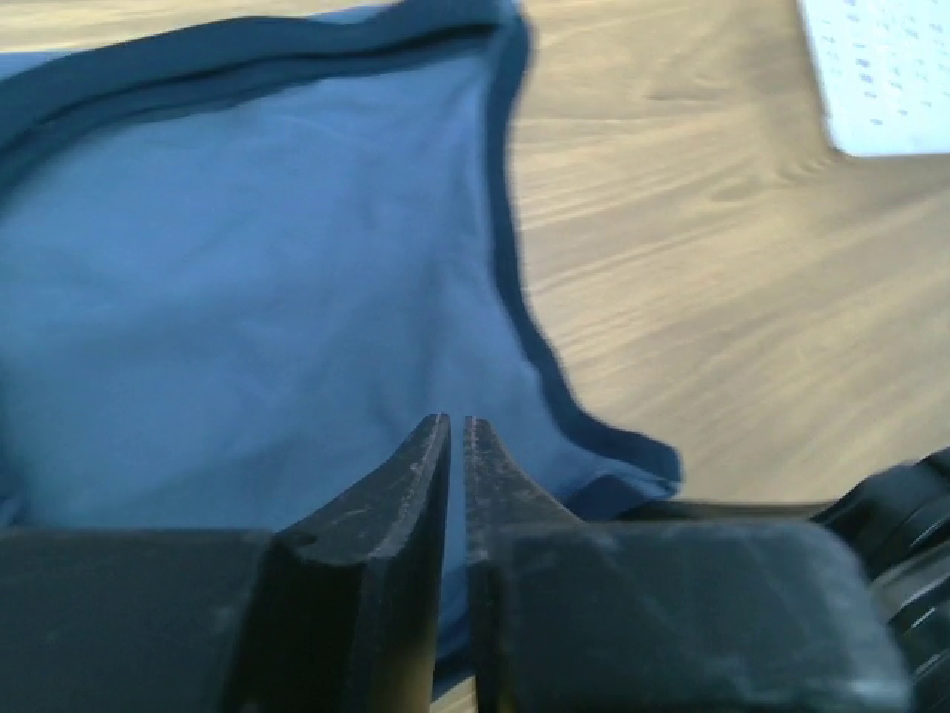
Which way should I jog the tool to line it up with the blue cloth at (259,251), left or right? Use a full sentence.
Relative to the gripper, the blue cloth is on the left.
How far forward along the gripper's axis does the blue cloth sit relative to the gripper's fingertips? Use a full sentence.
The forward offset of the blue cloth from the gripper's fingertips along the gripper's pointing direction is 8.2 cm.
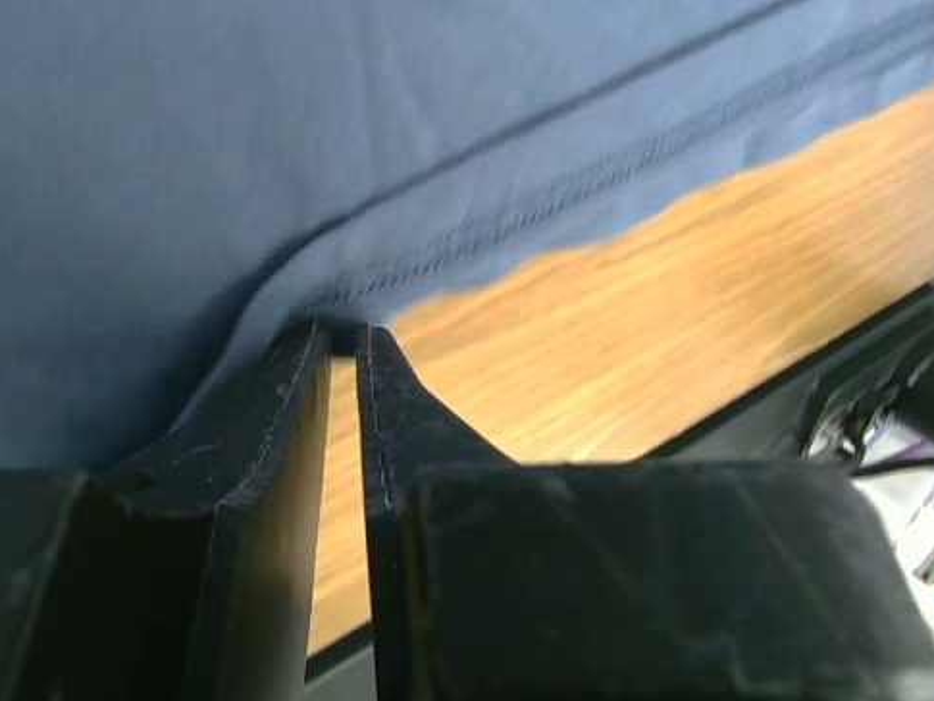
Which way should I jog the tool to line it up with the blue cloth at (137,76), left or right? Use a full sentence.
Relative to the gripper, the blue cloth is on the left.
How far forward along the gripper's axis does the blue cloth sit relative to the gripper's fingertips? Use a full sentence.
The forward offset of the blue cloth from the gripper's fingertips along the gripper's pointing direction is 0.5 cm.
